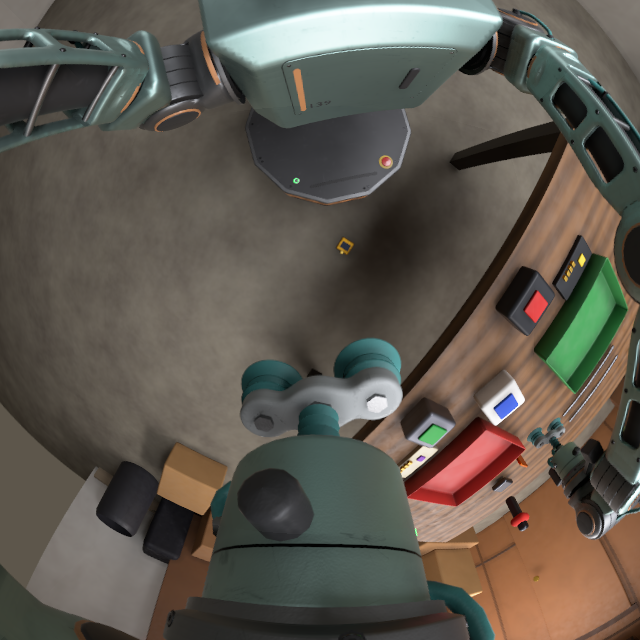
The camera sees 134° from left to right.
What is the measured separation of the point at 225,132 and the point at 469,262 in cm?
127.3

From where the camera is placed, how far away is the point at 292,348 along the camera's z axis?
4.378 ft

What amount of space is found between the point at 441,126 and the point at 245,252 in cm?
106.8

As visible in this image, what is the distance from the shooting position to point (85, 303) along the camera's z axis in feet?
4.075

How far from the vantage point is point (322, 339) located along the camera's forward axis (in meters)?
1.315

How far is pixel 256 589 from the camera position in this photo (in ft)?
0.093

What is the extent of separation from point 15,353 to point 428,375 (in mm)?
3284

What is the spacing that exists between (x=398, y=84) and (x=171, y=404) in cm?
183.4

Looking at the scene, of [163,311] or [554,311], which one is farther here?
[163,311]

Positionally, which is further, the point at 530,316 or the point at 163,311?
the point at 163,311

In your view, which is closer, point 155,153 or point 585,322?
point 585,322

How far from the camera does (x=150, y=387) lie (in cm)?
145.4

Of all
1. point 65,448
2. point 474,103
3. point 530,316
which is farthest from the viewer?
point 65,448

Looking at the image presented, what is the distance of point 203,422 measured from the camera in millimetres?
1545

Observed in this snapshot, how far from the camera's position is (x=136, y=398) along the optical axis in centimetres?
149.7

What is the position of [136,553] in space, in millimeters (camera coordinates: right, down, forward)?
(-1729, 2200, 1467)

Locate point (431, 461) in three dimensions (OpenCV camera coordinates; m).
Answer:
(0.272, 0.345, 0.566)

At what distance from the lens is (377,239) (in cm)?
113.3

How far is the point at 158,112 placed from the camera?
0.690 feet

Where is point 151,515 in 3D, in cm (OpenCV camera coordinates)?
(-173.4, 201.2, 191.7)

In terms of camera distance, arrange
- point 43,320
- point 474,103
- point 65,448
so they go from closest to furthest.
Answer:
point 474,103, point 43,320, point 65,448

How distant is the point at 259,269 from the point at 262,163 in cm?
49.9

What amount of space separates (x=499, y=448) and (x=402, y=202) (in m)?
0.999
